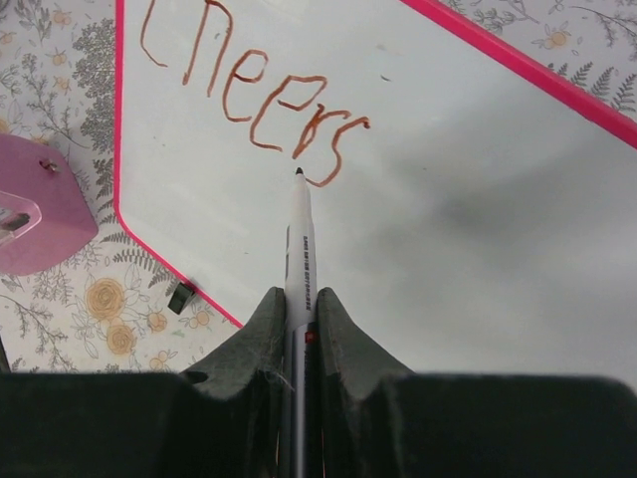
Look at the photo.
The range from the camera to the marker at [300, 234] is 14.9 centimetres.
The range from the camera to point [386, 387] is 3.7 centimetres.
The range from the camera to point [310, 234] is 15.2 centimetres.
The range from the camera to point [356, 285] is 26.3 centimetres.
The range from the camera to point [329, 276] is 27.2 centimetres.
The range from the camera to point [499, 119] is 17.6 centimetres.
